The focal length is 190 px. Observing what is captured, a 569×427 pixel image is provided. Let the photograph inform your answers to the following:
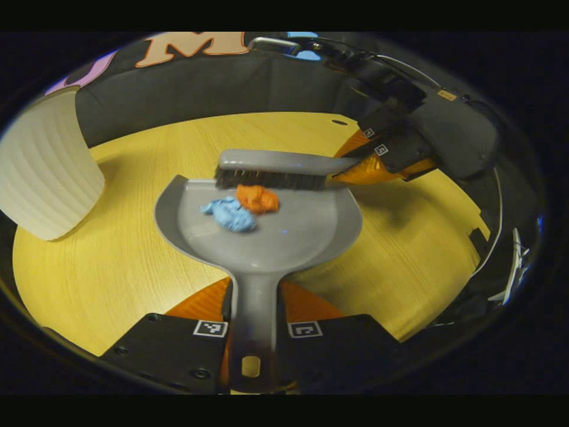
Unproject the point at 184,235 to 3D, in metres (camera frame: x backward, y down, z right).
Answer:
(-0.167, 0.024, -0.098)

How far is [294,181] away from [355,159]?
8.6 cm

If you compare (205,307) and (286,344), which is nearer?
(286,344)

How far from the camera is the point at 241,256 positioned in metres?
0.165

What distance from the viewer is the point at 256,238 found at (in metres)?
0.183

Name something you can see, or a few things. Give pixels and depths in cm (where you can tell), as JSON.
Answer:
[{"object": "grey dustpan", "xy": [259, 228], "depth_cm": 19.3}, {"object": "orange wad", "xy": [257, 198], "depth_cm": 19.5}, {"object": "blue wad", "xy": [230, 214]}, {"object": "yellow table", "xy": [105, 267]}, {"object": "white ribbed garbage bin", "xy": [43, 172]}]

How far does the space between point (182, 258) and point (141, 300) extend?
0.225 feet

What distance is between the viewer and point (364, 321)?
0.239 ft

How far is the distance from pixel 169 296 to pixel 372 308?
20.3 centimetres

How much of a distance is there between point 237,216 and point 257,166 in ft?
0.223

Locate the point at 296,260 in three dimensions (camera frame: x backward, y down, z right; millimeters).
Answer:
(-170, 49, 12)

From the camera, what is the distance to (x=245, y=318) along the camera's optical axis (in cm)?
9.9

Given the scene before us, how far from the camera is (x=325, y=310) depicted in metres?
0.096

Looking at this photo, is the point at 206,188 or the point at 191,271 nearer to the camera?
the point at 191,271

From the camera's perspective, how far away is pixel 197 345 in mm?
51

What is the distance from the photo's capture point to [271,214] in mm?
209

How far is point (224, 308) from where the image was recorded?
90mm

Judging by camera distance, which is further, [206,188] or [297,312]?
[206,188]
